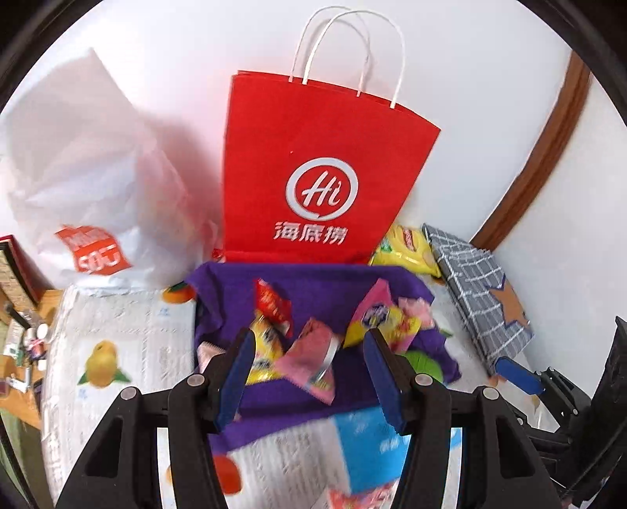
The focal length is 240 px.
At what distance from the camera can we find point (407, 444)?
0.594ft

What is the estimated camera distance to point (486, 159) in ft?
1.235

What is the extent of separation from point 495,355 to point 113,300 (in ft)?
2.064

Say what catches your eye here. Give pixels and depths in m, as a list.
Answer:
- purple cloth (313, 281): 0.358 m
- red bag (313, 175): 0.246 m

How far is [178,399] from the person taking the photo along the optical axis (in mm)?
62

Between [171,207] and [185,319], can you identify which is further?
[185,319]

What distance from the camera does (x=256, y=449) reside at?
20.0 centimetres

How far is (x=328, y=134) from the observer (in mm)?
210

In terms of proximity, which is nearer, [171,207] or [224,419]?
[224,419]

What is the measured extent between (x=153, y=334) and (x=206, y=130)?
0.893 feet

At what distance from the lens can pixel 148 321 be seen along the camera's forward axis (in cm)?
26.0

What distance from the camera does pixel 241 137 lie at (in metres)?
0.195

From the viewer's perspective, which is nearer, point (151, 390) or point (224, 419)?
point (224, 419)

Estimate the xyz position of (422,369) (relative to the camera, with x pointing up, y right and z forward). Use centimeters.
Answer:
(-11.3, 13.1, 24.1)

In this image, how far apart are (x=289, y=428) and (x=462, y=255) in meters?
0.534

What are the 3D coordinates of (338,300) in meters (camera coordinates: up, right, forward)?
(-0.042, 0.042, 0.353)

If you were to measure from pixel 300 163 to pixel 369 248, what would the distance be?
17.0 cm

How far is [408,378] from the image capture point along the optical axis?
7.7 centimetres
